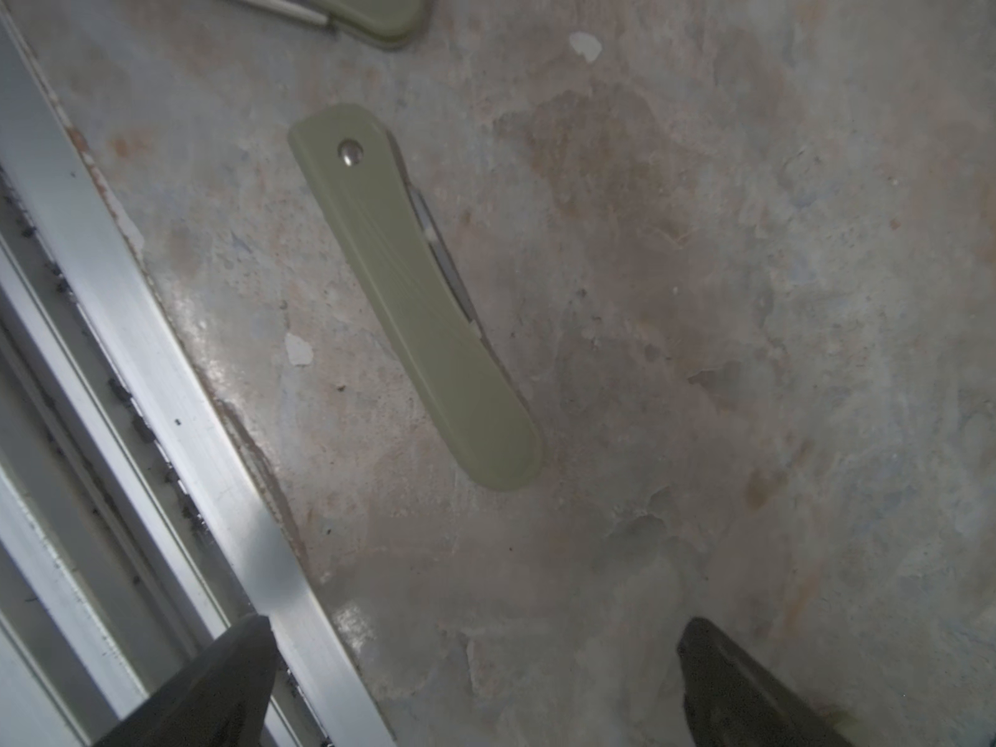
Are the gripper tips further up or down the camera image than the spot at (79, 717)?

up

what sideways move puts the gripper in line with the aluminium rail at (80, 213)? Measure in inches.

3.9 inches left

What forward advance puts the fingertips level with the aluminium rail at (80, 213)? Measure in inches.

1.9 inches

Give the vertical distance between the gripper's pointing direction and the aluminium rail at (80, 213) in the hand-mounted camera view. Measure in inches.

3.1 inches up

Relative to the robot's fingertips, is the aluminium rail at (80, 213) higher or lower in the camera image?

higher

